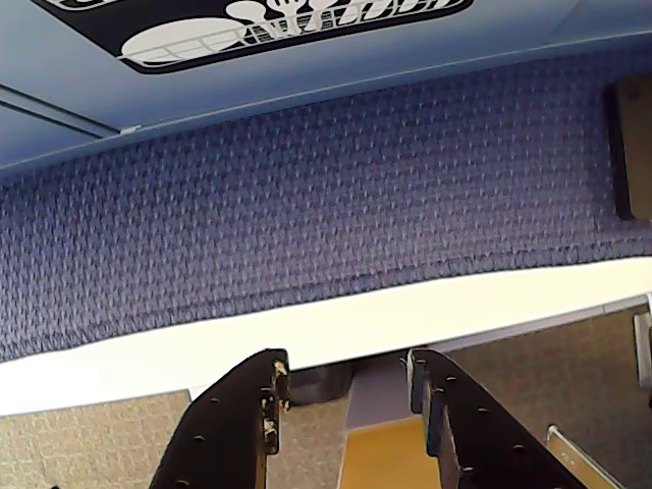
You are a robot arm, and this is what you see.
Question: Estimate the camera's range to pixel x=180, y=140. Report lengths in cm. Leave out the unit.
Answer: 38.6

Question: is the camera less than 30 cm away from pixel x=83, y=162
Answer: No.

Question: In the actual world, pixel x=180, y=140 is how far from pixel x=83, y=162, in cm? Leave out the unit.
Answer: 6.2

